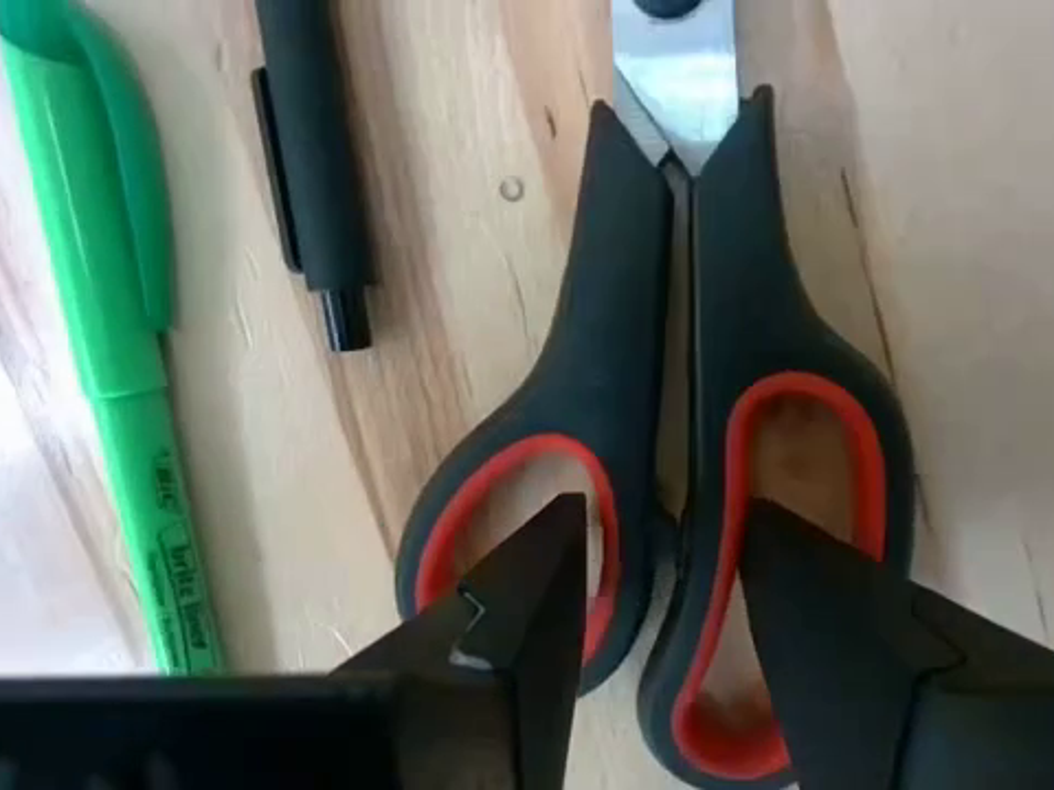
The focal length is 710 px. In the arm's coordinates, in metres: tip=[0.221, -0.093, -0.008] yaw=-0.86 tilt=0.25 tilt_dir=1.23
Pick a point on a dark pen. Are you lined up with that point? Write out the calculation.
Dark pen: at (310, 176)
Going straight down, the gripper lands at: (666, 525)
Error right in the image ≈ -0.048 m
Error up in the image ≈ 0.051 m
Image right, in the arm's axes = (cos(yaw), sin(yaw)) = (cos(-0.86), sin(-0.86)) = (0.652, -0.758)
Image up, in the arm's axes = (-sin(yaw), cos(yaw)) = (0.758, 0.652)
Move = error right * image right + error up * image up = -0.048 * (0.652, -0.758) + 0.051 * (0.758, 0.652) = (0.007, 0.070) m
Target = tip + move = (0.221, -0.093) + (0.007, 0.070) = (0.228, -0.023) m
Length of the move = sqrt(0.007^2 + 0.070^2) = 0.070 m
Lined up (within 0.02 m)? 0.070 >= 0.02, so no
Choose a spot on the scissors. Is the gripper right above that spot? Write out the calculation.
Scissors: at (694, 396)
Going straight down, the gripper lands at: (666, 525)
Error right in the image ≈ 0.004 m
Error up in the image ≈ 0.022 m
Image right, in the arm's axes = (cos(yaw), sin(yaw)) = (cos(-0.86), sin(-0.86)) = (0.652, -0.758)
Image up, in the arm's axes = (-sin(yaw), cos(yaw)) = (0.758, 0.652)
Move = error right * image right + error up * image up = 0.004 * (0.652, -0.758) + 0.022 * (0.758, 0.652) = (0.019, 0.011) m
Target = tip + move = (0.221, -0.093) + (0.019, 0.011) = (0.240, -0.082) m
Length of the move = sqrt(0.019^2 + 0.011^2) = 0.022 m
Lined up (within 0.02 m)? 0.022 >= 0.02, so no
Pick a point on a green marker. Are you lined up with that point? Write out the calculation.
Green marker: at (102, 328)
Going straight down, the gripper lands at: (666, 525)
Error right in the image ≈ -0.082 m
Error up in the image ≈ 0.031 m
Image right, in the arm's axes = (cos(yaw), sin(yaw)) = (cos(-0.86), sin(-0.86)) = (0.652, -0.758)
Image up, in the arm's axes = (-sin(yaw), cos(yaw)) = (0.758, 0.652)
Move = error right * image right + error up * image up = -0.082 * (0.652, -0.758) + 0.031 * (0.758, 0.652) = (-0.030, 0.082) m
Target = tip + move = (0.221, -0.093) + (-0.030, 0.082) = (0.191, -0.011) m
Length of the move = sqrt((-0.030)^2 + 0.082^2) = 0.087 m
Lined up (within 0.02 m)? 0.087 >= 0.02, so no
